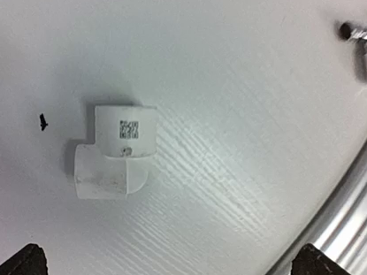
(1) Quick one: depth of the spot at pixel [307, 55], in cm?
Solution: Its depth is about 23.5 cm.
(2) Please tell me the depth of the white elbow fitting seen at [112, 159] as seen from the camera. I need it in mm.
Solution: 167 mm.
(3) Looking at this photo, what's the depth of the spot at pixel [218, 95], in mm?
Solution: Its depth is about 216 mm.
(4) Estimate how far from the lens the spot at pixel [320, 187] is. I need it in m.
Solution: The spot at pixel [320, 187] sits about 0.248 m away.
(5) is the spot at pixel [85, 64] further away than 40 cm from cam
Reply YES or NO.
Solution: NO
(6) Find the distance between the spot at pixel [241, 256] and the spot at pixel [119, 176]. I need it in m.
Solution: That's roughly 0.130 m.
